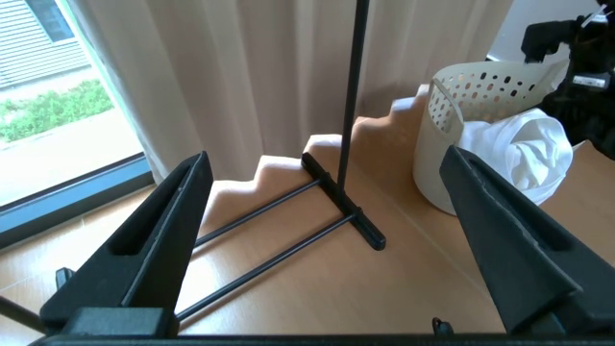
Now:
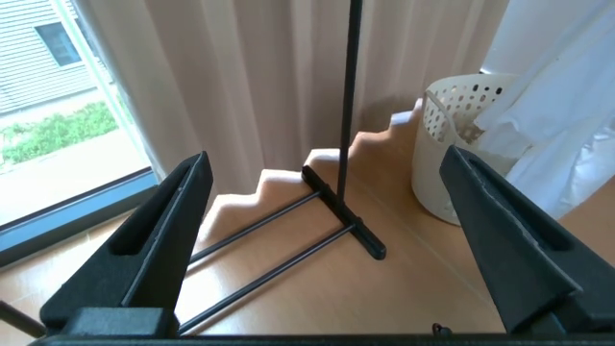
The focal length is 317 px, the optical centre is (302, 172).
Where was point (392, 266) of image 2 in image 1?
[391, 257]
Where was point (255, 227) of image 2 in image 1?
[253, 215]
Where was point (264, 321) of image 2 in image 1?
[262, 310]
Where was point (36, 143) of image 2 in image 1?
[31, 121]
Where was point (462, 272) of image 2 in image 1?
[462, 264]
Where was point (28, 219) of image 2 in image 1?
[21, 202]
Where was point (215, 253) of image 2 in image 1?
[213, 240]
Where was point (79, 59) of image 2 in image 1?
[72, 35]
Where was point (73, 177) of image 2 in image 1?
[67, 160]
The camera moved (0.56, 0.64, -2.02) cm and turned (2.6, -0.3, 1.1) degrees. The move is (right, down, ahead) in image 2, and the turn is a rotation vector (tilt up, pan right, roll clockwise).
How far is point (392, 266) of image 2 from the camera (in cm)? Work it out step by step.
Same point in image 1: (391, 257)
Lens distortion: small
Without the rotation = (391, 257) rotated by (-2.6, 0.3, -1.1) degrees = (396, 271)
Parallax in y = 271 - 266 = 5 px, too small to triangulate
Estimated depth ≈ 86.0 cm
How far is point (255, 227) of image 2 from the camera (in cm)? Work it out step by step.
Same point in image 1: (253, 215)
Lens distortion: small
Without the rotation = (253, 215) rotated by (-2.6, 0.3, -1.1) degrees = (255, 231)
Parallax in y = 231 - 227 = 4 px, too small to triangulate
Estimated depth ≈ 96.3 cm
